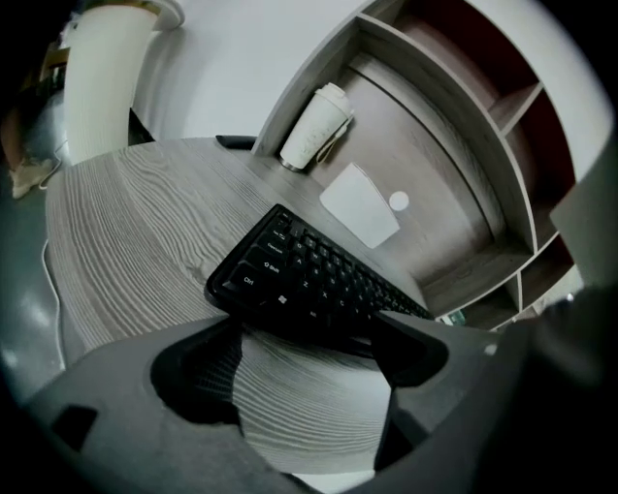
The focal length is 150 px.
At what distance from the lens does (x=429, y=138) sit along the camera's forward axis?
22.1cm

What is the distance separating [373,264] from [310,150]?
0.276m

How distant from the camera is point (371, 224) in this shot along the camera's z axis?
0.938 feet

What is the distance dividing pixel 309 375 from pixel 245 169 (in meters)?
0.281

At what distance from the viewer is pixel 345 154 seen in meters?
0.312

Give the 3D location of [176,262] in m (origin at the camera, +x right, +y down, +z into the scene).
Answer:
(-0.101, 0.012, 0.089)

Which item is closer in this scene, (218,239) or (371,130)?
(218,239)

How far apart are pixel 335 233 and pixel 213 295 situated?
0.216 metres

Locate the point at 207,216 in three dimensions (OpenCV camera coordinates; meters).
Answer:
(-0.101, -0.030, 0.127)

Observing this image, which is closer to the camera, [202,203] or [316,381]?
[316,381]

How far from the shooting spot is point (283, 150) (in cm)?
28.9

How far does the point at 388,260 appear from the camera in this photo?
35.3 cm

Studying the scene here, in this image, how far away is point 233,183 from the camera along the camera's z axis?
176mm

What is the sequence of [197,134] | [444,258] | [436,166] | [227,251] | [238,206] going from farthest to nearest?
[444,258]
[436,166]
[197,134]
[238,206]
[227,251]

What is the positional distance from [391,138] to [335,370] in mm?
418

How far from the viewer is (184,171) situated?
0.444ft

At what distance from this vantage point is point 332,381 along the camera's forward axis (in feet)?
0.337

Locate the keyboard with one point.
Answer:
(320, 280)
